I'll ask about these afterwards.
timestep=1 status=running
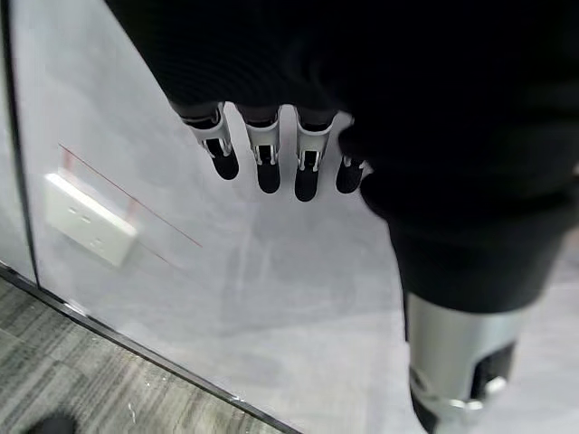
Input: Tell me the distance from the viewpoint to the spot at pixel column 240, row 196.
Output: 248 mm
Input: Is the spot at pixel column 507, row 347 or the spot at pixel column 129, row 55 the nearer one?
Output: the spot at pixel column 507, row 347
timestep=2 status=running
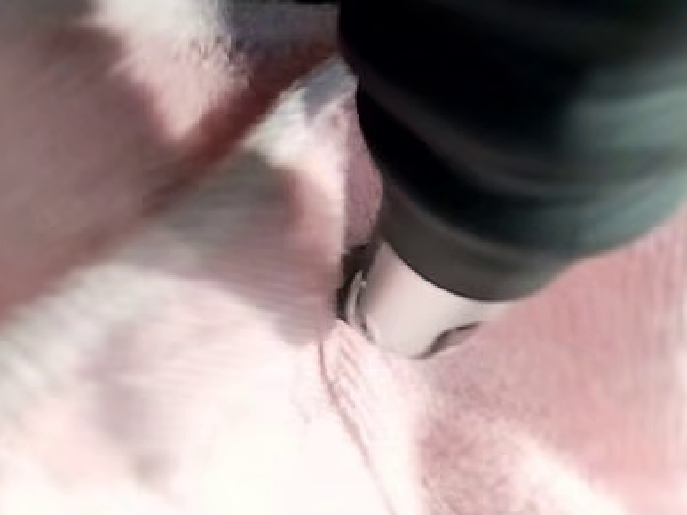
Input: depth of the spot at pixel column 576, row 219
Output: 79 mm
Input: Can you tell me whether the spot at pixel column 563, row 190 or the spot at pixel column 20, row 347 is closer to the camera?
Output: the spot at pixel column 563, row 190
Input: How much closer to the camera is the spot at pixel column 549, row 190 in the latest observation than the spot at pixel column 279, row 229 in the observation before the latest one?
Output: 186 mm
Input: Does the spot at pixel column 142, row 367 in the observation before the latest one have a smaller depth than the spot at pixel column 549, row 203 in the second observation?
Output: no
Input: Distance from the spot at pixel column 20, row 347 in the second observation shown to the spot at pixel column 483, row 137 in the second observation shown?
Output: 118 mm
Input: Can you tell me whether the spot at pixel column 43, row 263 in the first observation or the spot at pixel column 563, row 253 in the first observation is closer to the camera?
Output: the spot at pixel column 563, row 253 in the first observation
